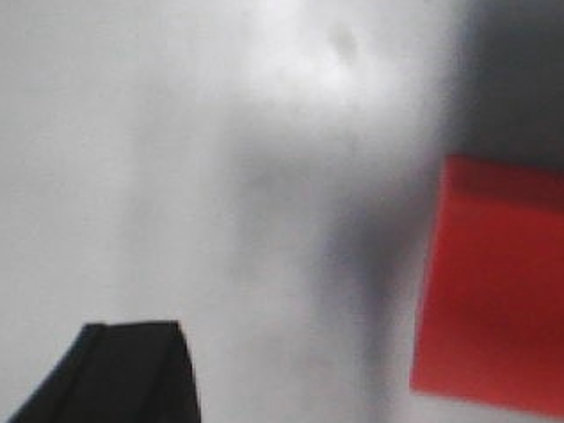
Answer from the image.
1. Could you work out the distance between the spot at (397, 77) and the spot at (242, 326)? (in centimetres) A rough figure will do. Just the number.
7
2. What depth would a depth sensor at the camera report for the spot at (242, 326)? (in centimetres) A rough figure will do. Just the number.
20
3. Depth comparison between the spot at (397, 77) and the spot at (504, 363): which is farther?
spot at (397, 77)
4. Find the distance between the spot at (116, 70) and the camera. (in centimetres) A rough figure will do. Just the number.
19
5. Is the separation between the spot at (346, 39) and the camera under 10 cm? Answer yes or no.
No
